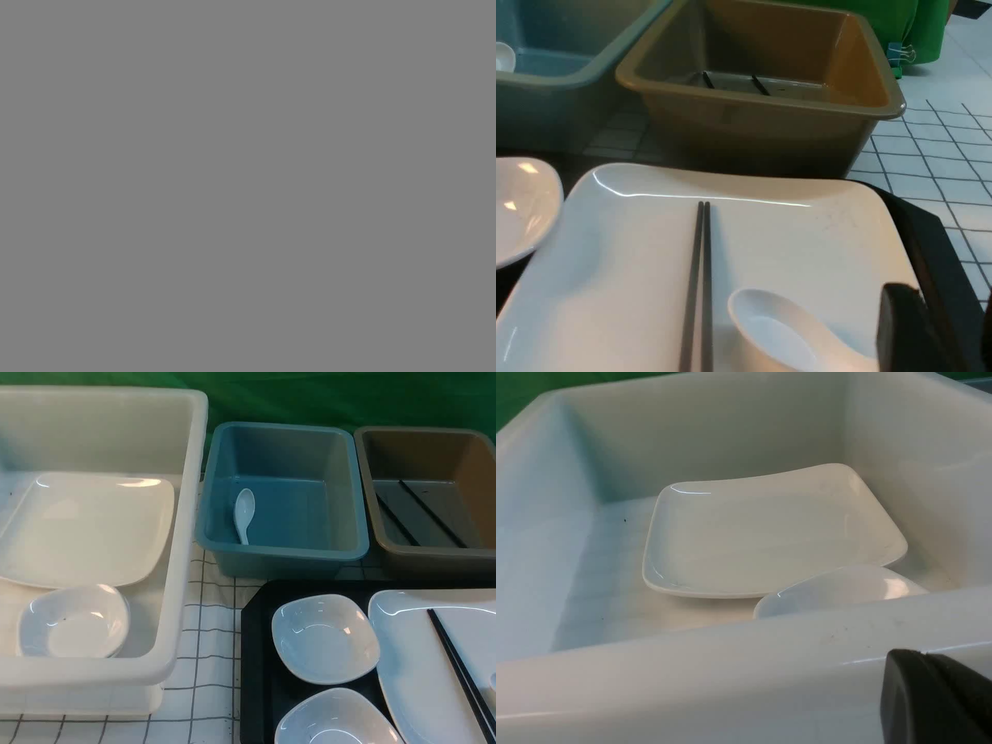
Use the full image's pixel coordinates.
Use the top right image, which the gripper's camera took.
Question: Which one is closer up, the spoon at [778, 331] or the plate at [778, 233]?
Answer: spoon

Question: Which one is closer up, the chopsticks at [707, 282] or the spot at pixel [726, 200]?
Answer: chopsticks at [707, 282]

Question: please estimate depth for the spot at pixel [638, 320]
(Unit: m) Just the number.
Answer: 0.285

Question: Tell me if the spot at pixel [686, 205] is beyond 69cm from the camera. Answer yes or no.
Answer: No.

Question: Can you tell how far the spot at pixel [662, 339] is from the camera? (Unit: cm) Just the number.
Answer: 27.5

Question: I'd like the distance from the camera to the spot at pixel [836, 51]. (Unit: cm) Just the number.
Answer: 59.0

